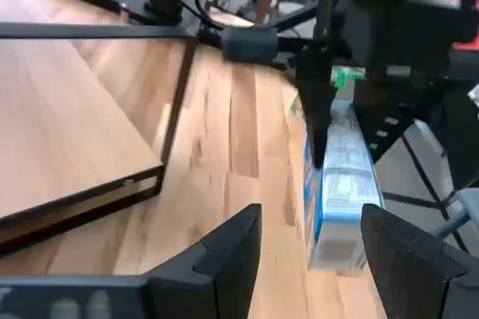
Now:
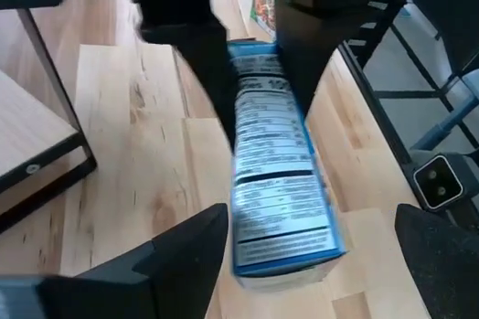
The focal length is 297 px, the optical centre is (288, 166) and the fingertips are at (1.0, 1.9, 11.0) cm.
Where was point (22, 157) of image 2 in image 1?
[120, 174]
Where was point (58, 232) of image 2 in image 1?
[122, 232]
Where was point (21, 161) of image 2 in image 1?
[121, 176]
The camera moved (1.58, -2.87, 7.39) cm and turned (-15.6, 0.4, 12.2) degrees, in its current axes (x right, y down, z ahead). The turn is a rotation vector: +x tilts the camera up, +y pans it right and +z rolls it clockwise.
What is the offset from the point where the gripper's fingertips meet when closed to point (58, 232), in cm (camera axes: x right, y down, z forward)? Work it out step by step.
In image 1: (122, 232)
Lens distortion: small
Corrected for the turn = (122, 232) rotated by (15.6, -0.4, -12.2) degrees = (134, 183)
Disparity in x = 134 - 58 = 76 px
Pixels from centre = 134 - 288 = -154 px
Depth = (focal length · move right - pixels from centre · move ahead) / disparity = (297 · 1.58 - (-154) · 7.39) / 76 = (469.26 - (-1138.06)) / 76 = 1607.32 / 76 = 21.1 cm
Right of the camera ≈ -16.6 cm
Down from the camera ≈ 4.8 cm
From the fingertips = (right, down, depth) - fingertips = (-16.6, 4.8, 21.1) - (1.0, 1.9, 11.0) = (-17.6, 2.9, 10.1) cm
Between the fingers? no
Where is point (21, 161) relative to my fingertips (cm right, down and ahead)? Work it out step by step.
In image 1: (121, 176)
Lens distortion: small
Corrected for the turn = (121, 176) rotated by (15.6, -0.4, -12.2) degrees = (114, 131)
Disparity in x = 114 - 21 = 93 px
Pixels from centre = 114 - 288 = -174 px
Depth = (focal length · move right - pixels from centre · move ahead) / disparity = (297 · 1.58 - (-174) · 7.39) / 93 = (469.26 - (-1285.86)) / 93 = 1755.12 / 93 = 18.9 cm
Right of the camera ≈ -17.3 cm
Down from the camera ≈ -0.3 cm
From the fingertips = (right, down, depth) - fingertips = (-17.3, -0.3, 18.9) - (1.0, 1.9, 11.0) = (-18.3, -2.2, 7.9) cm
Between the fingers? no
